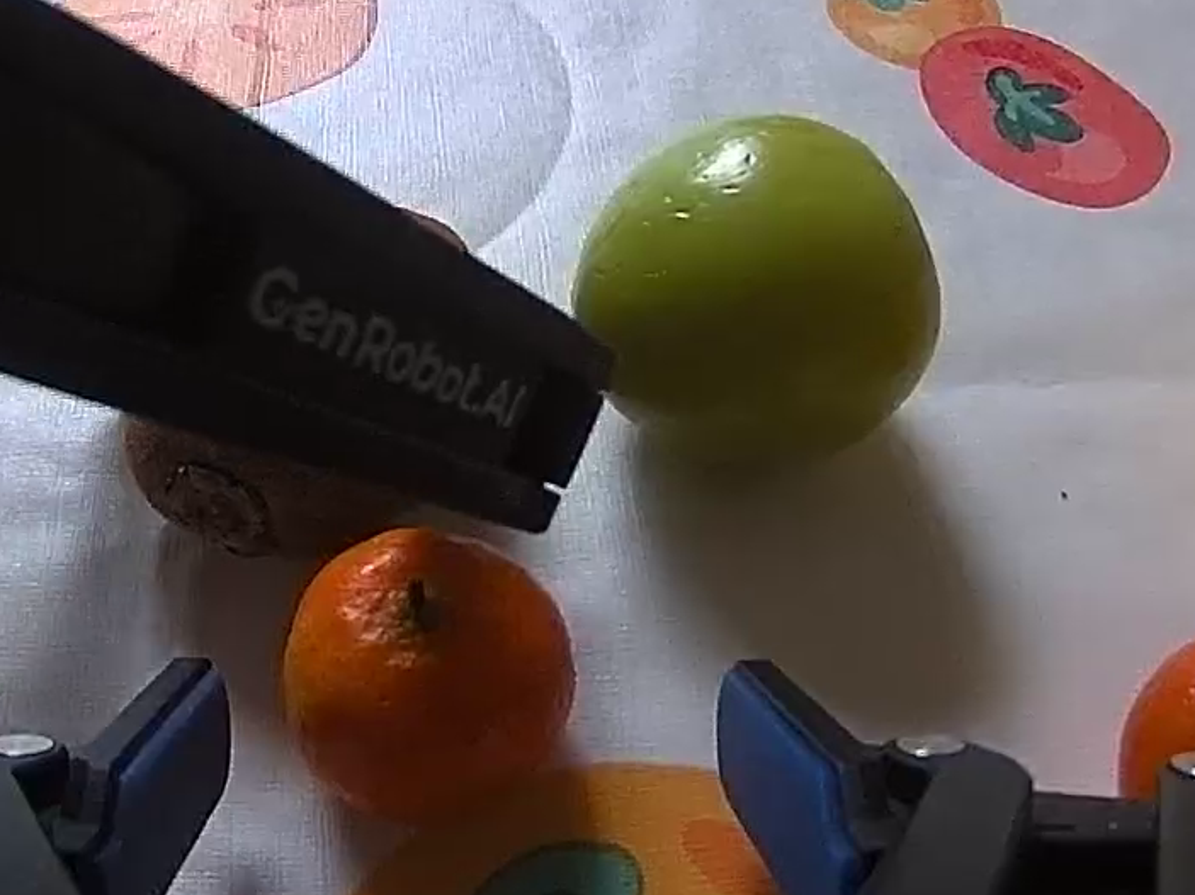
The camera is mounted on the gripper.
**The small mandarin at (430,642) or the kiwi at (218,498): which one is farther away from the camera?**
kiwi

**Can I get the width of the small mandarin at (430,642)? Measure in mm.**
38

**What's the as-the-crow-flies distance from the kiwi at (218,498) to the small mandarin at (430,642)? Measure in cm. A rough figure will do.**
4

